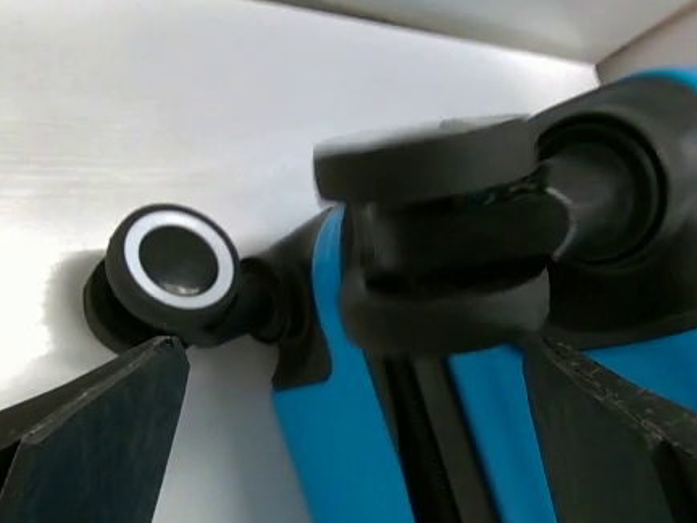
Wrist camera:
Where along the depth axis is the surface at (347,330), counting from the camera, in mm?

Roughly 155 millimetres from the viewpoint.

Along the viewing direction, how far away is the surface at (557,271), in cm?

Maybe 18.0 centimetres.

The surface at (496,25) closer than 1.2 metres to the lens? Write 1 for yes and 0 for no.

1

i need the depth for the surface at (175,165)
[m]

I'd say 0.328 metres.

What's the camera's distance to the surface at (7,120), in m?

The camera is 0.282 metres from the surface at (7,120).

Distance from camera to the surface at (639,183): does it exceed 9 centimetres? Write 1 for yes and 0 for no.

1

